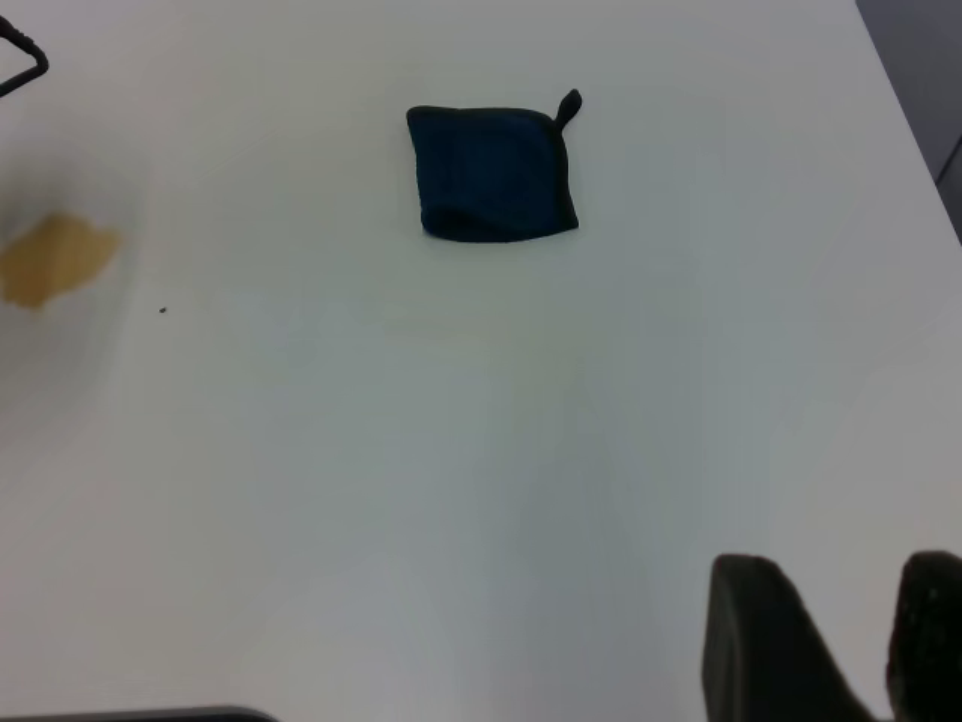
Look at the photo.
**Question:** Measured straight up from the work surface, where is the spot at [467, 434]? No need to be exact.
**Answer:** ~0 centimetres.

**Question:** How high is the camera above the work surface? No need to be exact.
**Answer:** ~47 centimetres.

